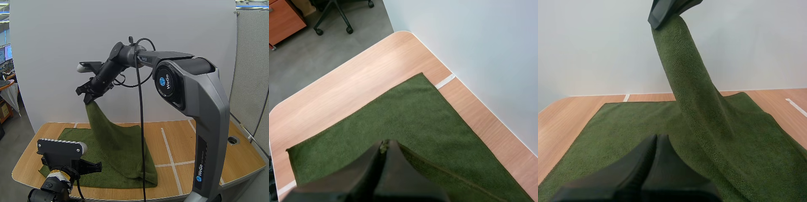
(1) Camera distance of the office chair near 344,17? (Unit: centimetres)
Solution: Approx. 159.9 centimetres.
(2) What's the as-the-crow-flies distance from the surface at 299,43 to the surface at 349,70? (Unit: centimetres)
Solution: Approx. 170.9 centimetres.
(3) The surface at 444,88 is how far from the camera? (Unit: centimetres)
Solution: Approx. 36.1 centimetres.
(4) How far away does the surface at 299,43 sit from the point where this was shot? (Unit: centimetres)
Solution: Approx. 175.0 centimetres.
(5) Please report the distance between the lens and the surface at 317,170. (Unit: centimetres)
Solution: Approx. 34.2 centimetres.
